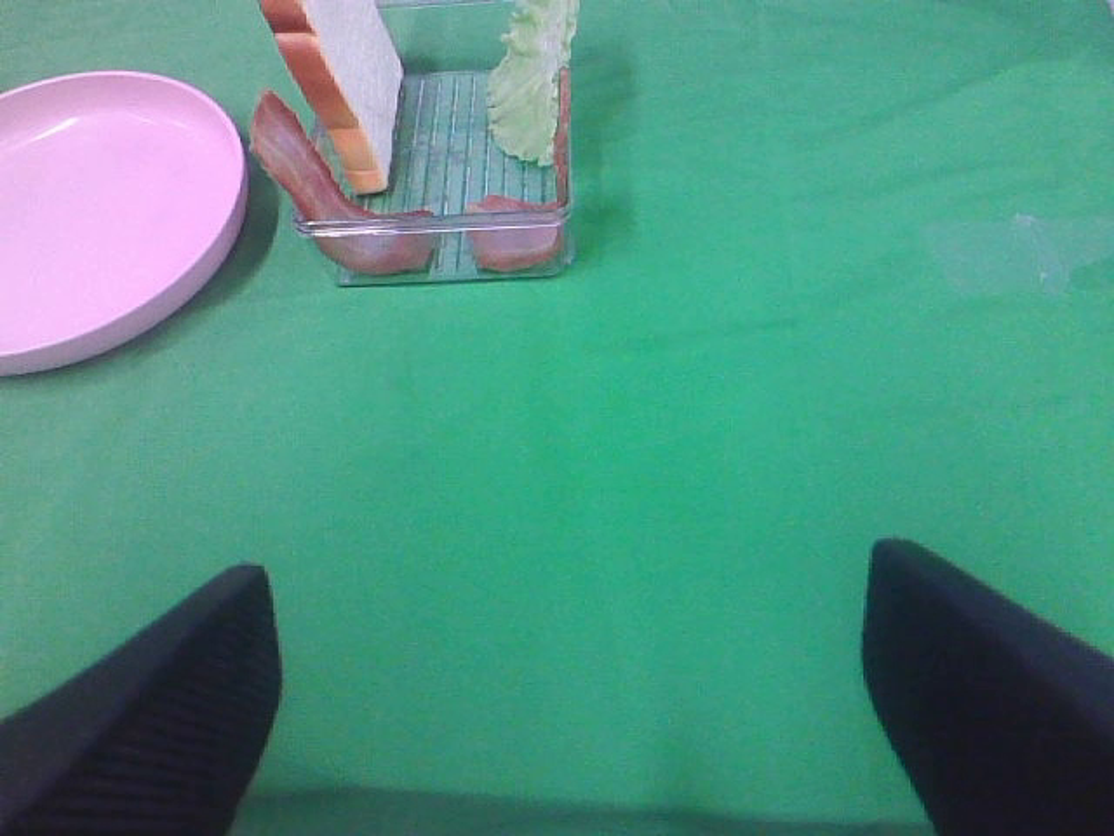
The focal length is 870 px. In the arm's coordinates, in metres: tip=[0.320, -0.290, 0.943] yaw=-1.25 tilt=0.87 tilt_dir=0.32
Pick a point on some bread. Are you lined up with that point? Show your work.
Bread: at (335, 42)
Spot straight below the gripper: (545, 772)
Error right in the image ≈ -0.100 m
Error up in the image ≈ 0.317 m
Image right, in the arm's axes = (cos(yaw), sin(yaw)) = (cos(-1.25), sin(-1.25)) = (0.315, -0.949)
Image up, in the arm's axes = (-sin(yaw), cos(yaw)) = (0.949, 0.315)
Move = error right × image right + error up × image up = -0.100 × (0.315, -0.949) + 0.317 × (0.949, 0.315) = (0.269, 0.195) m
Goal = tip + move = (0.320, -0.290) + (0.269, 0.195) = (0.589, -0.095) m
Length of the move = √(0.269² + 0.195²) = 0.332 m
Lined up (within 0.02 m)? 0.332 ≥ 0.02, so no
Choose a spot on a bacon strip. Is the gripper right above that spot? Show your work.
Bacon strip: at (284, 148)
Spot straight below the gripper: (545, 772)
Error right in the image ≈ -0.117 m
Error up in the image ≈ 0.255 m
Image right, in the arm's axes = (cos(yaw), sin(yaw)) = (cos(-1.25), sin(-1.25)) = (0.315, -0.949)
Image up, in the arm's axes = (-sin(yaw), cos(yaw)) = (0.949, 0.315)
Move = error right × image right + error up × image up = -0.117 × (0.315, -0.949) + 0.255 × (0.949, 0.315) = (0.205, 0.191) m
Goal = tip + move = (0.320, -0.290) + (0.205, 0.191) = (0.525, -0.099) m
Length of the move = √(0.205² + 0.191²) = 0.280 m
Lined up (within 0.02 m)? 0.280 ≥ 0.02, so no
